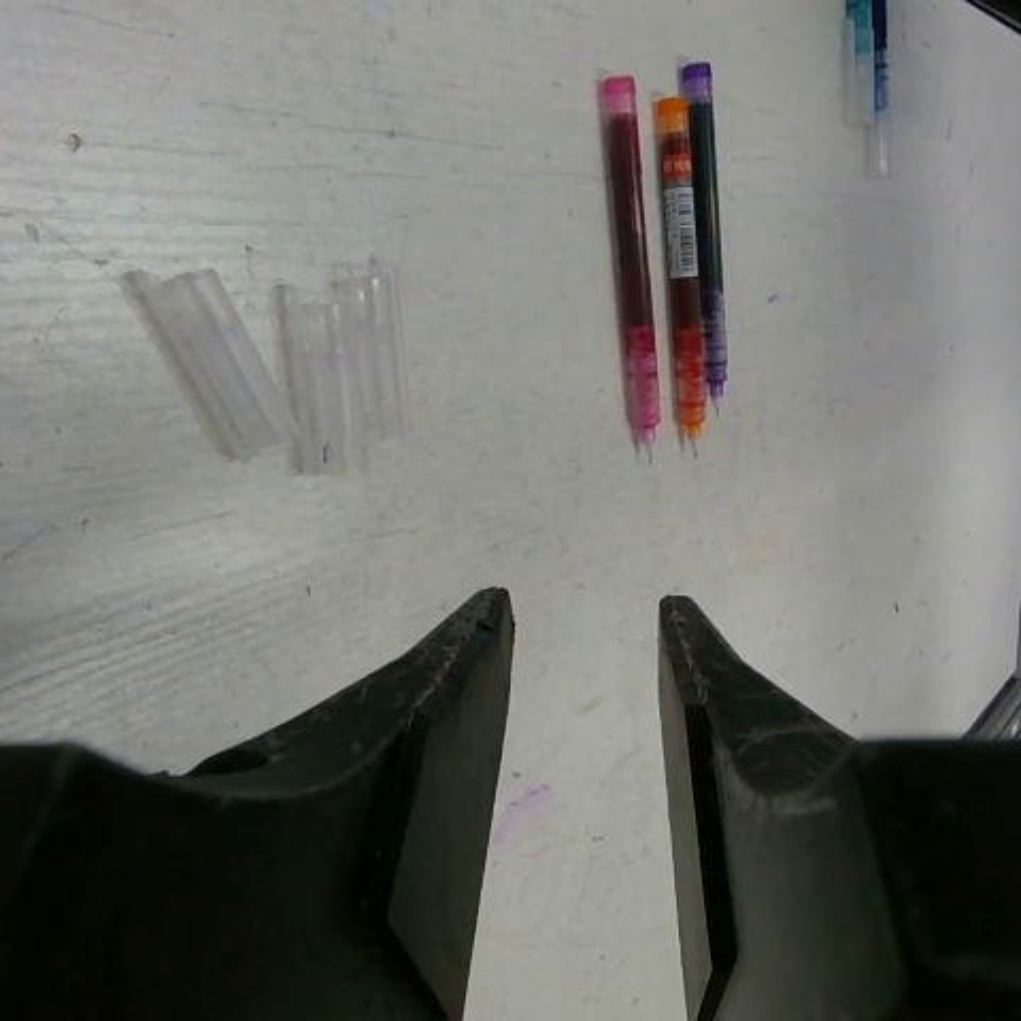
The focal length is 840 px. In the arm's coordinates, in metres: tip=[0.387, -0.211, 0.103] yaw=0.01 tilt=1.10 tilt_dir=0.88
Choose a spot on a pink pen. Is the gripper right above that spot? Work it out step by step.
Pink pen: at (617, 90)
Going straight down, the gripper lands at: (314, 557)
Offset right in the image ≈ 0.102 m
Offset up in the image ≈ 0.134 m
Image right, in the arm's axes = (cos(yaw), sin(yaw)) = (cos(0.01), sin(0.01)) = (1.000, 0.010)
Image up, in the arm's axes = (-sin(yaw), cos(yaw)) = (-0.010, 1.000)
Move = offset right × image right + offset up × image up = 0.102 × (1.000, 0.010) + 0.134 × (-0.010, 1.000) = (0.101, 0.135) m
Target = tip + move = (0.387, -0.211) + (0.101, 0.135) = (0.488, -0.076) m
Length of the move = √(0.101² + 0.135²) = 0.169 m
Lined up (within 0.02 m)? 0.169 ≥ 0.02, so no
